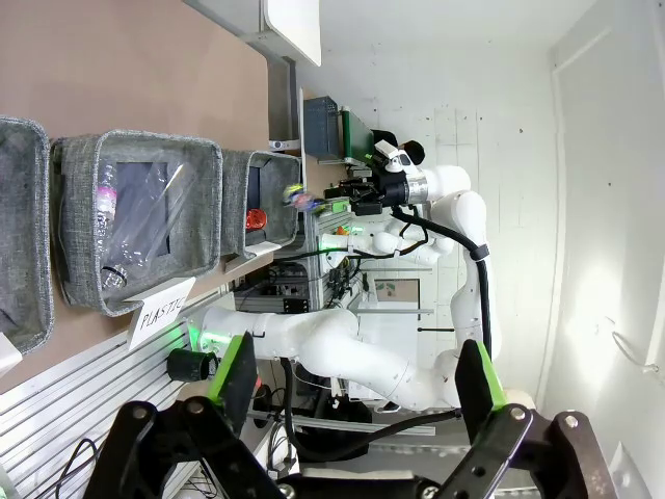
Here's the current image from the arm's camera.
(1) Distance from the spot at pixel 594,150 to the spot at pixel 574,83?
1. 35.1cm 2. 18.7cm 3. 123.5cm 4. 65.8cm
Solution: 4
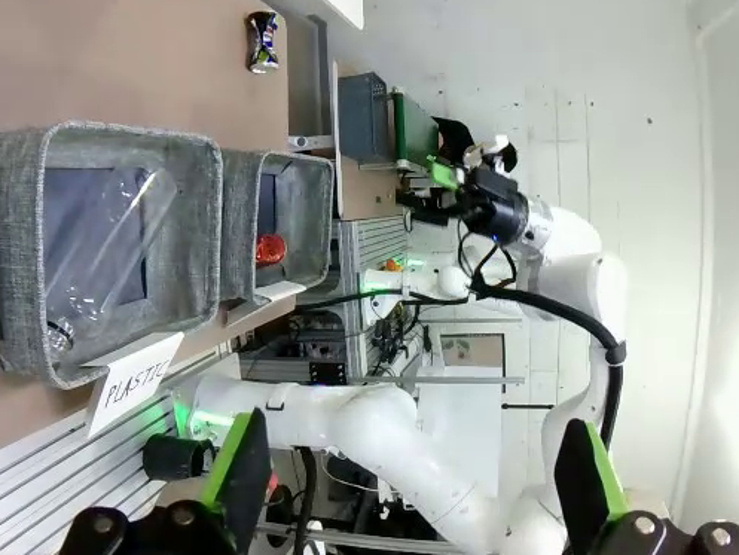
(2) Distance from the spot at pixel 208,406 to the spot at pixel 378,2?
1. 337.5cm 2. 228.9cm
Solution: 1
